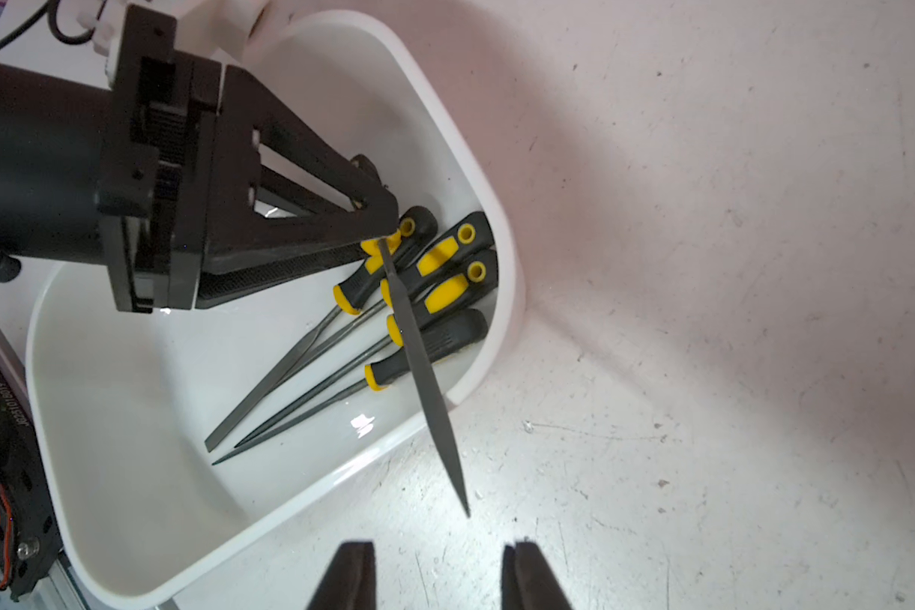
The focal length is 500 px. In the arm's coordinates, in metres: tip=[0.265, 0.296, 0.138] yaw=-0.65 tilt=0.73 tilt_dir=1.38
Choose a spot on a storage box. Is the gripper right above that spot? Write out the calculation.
Storage box: pixel (125, 444)
Spot straight below the gripper: (561, 467)
Gap right in the image ≈ -0.221 m
Gap up in the image ≈ 0.002 m
Image right, in the arm's axes = (cos(yaw), sin(yaw)) = (cos(-0.65), sin(-0.65)) = (0.796, -0.605)
Image up, in the arm's axes = (-sin(yaw), cos(yaw)) = (0.605, 0.796)
Move = gap right × image right + gap up × image up = -0.221 × (0.796, -0.605) + 0.002 × (0.605, 0.796) = (-0.175, 0.135) m
Target = tip + move = (0.265, 0.296) + (-0.175, 0.135) = (0.090, 0.431) m
Distance to move = √((-0.175)² + 0.135²) = 0.221 m
Lined up (within 0.02 m)? 0.221 ≥ 0.02, so no
